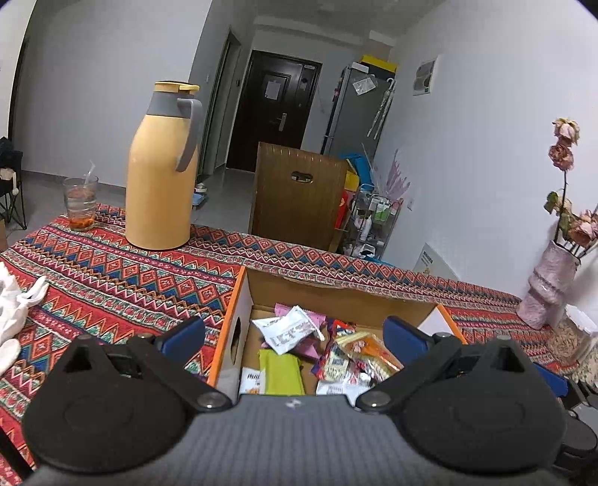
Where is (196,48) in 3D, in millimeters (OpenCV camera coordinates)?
(-908, -1867, 1979)

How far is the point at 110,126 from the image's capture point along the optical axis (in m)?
2.235

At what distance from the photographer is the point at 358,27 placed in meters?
2.983

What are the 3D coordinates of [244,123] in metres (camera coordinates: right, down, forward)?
(-0.851, -2.150, 4.359)

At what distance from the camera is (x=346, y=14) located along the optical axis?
269.9cm

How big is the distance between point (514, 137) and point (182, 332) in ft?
4.516

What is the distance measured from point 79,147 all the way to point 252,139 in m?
2.875

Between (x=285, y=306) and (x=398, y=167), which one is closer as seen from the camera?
(x=285, y=306)

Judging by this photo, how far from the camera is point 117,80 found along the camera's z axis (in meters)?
2.018

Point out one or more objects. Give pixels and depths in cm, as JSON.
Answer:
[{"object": "floor", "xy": [224, 186], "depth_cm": 357.9}, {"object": "orange-edged cardboard box", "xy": [336, 295], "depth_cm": 41.1}]

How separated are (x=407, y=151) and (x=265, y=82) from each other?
3.161 metres

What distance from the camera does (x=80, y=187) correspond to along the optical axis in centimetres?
43.1

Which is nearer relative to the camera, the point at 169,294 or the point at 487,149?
the point at 169,294

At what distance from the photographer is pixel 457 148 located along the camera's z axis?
4.379ft

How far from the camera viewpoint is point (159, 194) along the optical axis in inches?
17.46

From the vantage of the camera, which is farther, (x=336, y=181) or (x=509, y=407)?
(x=336, y=181)

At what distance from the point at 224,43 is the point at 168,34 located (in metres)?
0.899

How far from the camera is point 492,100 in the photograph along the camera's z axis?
1010mm
